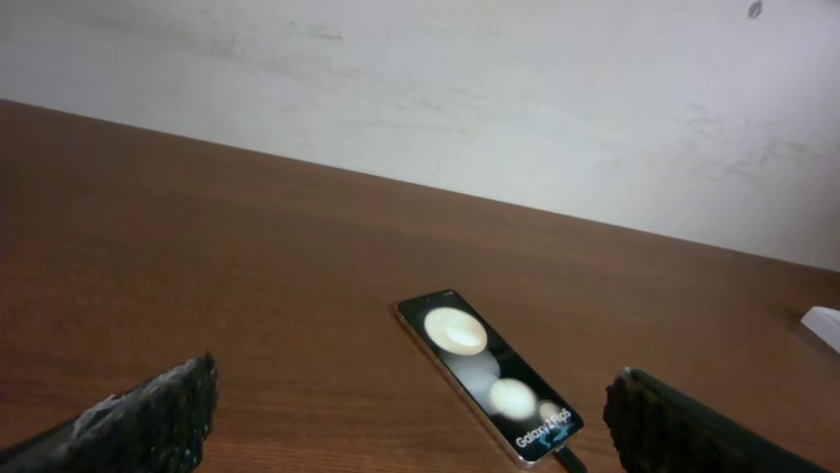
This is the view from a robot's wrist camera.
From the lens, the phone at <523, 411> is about 12 inches away.
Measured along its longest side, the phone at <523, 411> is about 6 inches.
